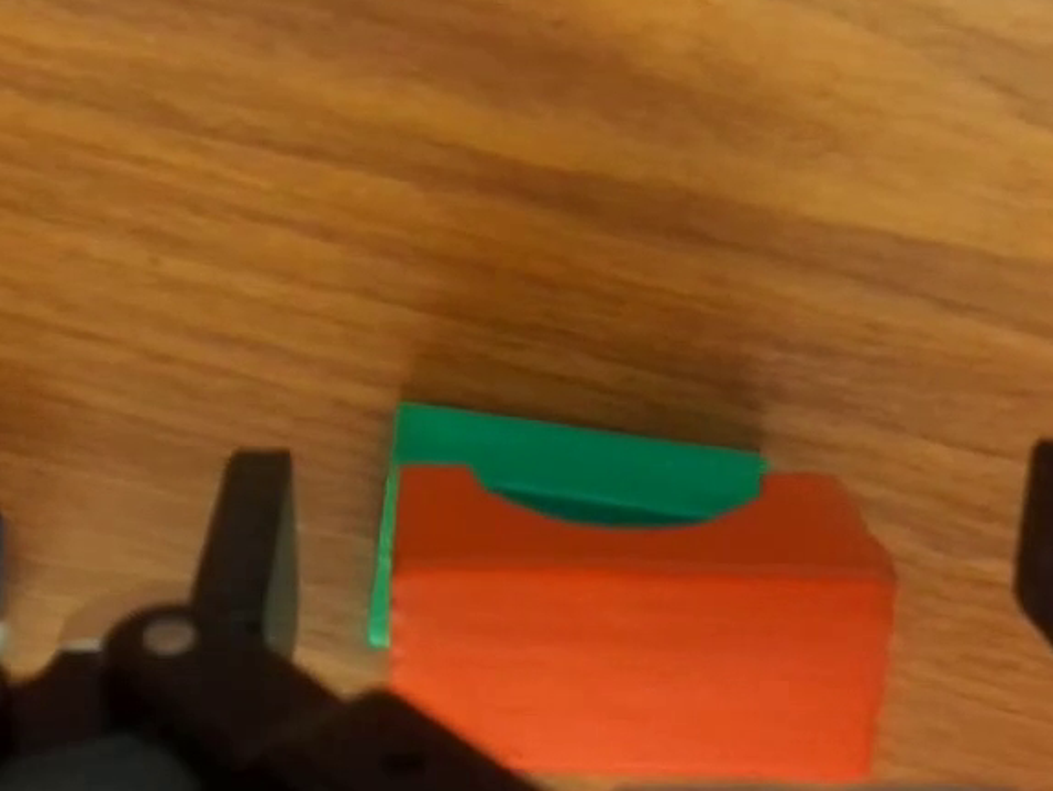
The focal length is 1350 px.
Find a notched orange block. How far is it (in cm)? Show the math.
Location: (661, 652)
Endpoints: (394, 619), (891, 630)
Size in pixels = sqrt((891 - 394)^2 + (630 - 619)^2) = 497 px
Real size: about 6.3 cm
Distance from the camera = focal length * real size / size in pixels = 1350 * 6.3 / 497 = 17.1 cm
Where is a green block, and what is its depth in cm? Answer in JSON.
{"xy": [604, 478], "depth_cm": 20.1}
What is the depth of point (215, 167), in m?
0.210
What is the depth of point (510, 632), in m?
0.170
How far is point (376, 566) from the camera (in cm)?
22.3
